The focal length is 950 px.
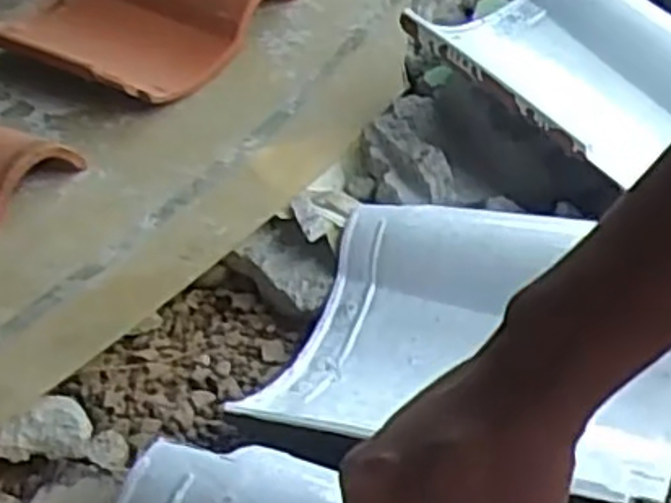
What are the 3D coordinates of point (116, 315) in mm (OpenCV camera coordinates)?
(-193, 56, 841)

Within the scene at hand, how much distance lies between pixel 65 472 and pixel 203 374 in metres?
0.227

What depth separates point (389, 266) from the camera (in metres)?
0.858

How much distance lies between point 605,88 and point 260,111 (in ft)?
1.294

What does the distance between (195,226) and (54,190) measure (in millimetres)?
186

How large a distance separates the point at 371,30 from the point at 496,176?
0.333 metres

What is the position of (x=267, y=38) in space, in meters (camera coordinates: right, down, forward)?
(-0.088, -0.275, 1.223)

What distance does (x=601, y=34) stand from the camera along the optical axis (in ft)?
3.470

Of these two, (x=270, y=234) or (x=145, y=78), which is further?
(x=145, y=78)

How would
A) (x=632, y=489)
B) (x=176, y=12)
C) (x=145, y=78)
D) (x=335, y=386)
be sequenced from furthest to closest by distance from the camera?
(x=176, y=12), (x=145, y=78), (x=335, y=386), (x=632, y=489)

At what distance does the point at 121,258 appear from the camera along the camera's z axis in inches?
35.99

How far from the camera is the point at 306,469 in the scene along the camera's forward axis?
0.536 m

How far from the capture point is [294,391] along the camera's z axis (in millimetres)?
782

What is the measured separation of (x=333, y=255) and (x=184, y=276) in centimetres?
14.1

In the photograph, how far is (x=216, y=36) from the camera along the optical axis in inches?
47.45

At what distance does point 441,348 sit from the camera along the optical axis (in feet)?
2.621

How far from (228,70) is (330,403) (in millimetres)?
557

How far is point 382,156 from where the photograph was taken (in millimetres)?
1019

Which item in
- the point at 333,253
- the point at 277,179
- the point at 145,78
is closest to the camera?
the point at 333,253

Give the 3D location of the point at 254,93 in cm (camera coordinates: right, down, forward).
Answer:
(-9.8, -19.1, 114.6)

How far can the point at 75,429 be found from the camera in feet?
2.530

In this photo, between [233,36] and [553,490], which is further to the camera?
[233,36]
